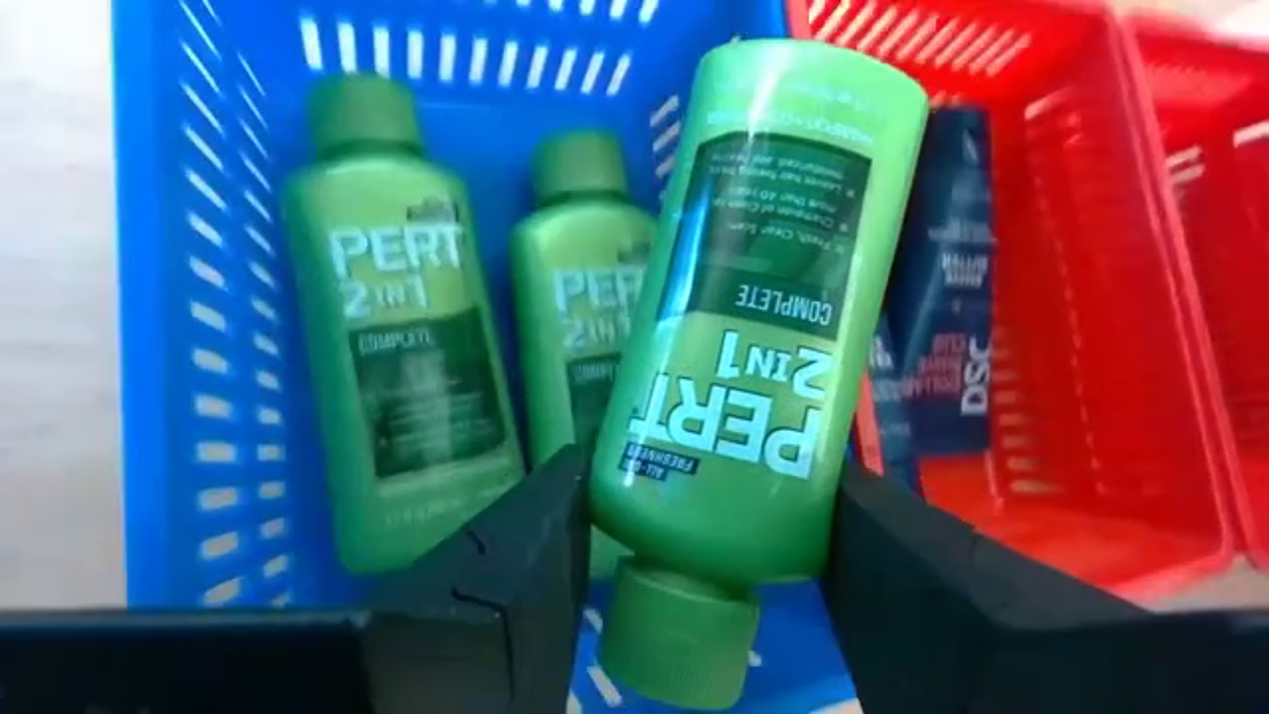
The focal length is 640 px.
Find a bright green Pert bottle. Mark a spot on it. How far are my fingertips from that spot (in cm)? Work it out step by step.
Where the fingertips would meet: at (699, 475), depth ≈ 11.0 cm
Bright green Pert bottle: at (764, 338), depth ≈ 8.7 cm
Forward = object depth − fingertip depth = 8.7 − 11.0 = -2.3 cm
Right of the fingertips ≈ 0.7 cm
Down from the fingertips ≈ -2.2 cm
Straight-line distance = √(forward² + right² + down²) = √((-2.3)² + 0.7² + (-2.2)²) = 3.3 cm
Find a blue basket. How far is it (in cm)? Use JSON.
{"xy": [199, 296], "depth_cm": 9.4}
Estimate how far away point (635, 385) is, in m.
0.093
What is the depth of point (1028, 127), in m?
0.192
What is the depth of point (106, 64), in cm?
13.4
